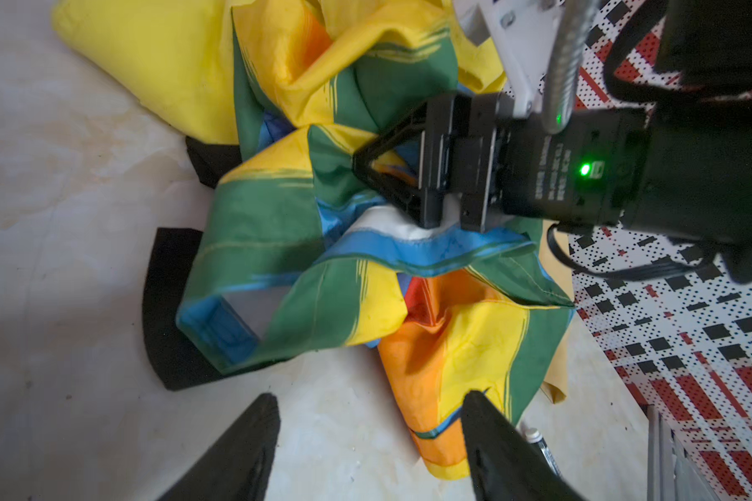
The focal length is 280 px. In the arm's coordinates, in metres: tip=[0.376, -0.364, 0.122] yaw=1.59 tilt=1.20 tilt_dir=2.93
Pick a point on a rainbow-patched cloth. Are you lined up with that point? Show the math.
Rainbow-patched cloth: at (288, 79)
Spot straight below the gripper: (276, 444)
Offset right in the picture ≈ -0.055 m (measured in the arm's xy plane; from this camera angle, the point appears right of the landing spot)
Offset up in the picture ≈ 0.137 m
Picture right, in the arm's axes = (cos(yaw), sin(yaw)) = (cos(1.59), sin(1.59)) = (-0.019, 1.000)
Picture up, in the arm's axes = (-sin(yaw), cos(yaw)) = (-1.000, -0.019)
Move = offset right · picture right + offset up · picture up = -0.055 · (-0.019, 1.000) + 0.137 · (-1.000, -0.019) = (-0.136, -0.058) m
New position = tip + move = (0.376, -0.364) + (-0.136, -0.058) = (0.240, -0.422) m
Distance to move = √((-0.136)² + (-0.058)²) = 0.148 m
Lined up (within 0.02 m)? 0.148 ≥ 0.02, so no
